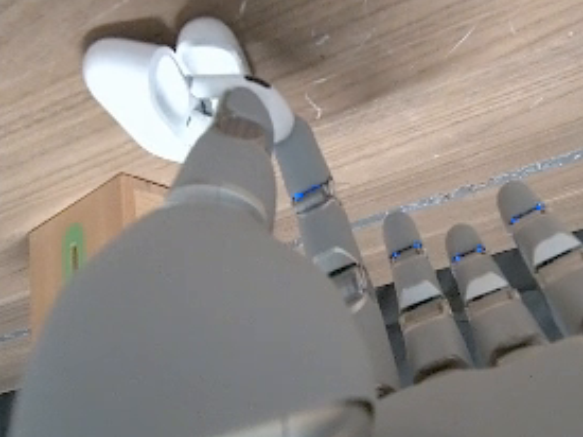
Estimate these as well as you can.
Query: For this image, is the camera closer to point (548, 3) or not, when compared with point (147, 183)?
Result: yes
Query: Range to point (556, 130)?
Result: 295 mm
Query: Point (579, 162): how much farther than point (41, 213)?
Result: 70 mm
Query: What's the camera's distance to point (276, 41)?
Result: 188 mm
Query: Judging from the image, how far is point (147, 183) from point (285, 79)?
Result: 101 mm
